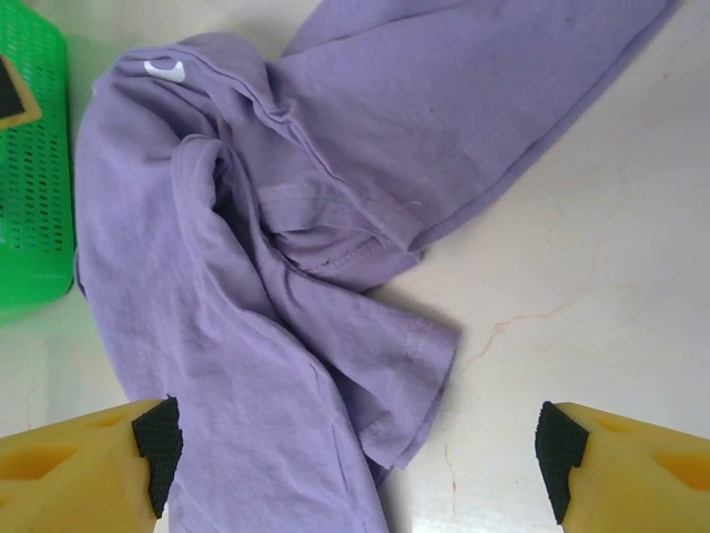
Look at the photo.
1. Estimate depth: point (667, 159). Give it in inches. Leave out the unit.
6.4
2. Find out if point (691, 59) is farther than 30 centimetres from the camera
No.
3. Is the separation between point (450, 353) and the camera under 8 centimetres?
No.
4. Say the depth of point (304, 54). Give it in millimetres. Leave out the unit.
255
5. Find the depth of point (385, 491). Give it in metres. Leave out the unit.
0.217
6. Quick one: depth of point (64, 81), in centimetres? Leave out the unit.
44.9
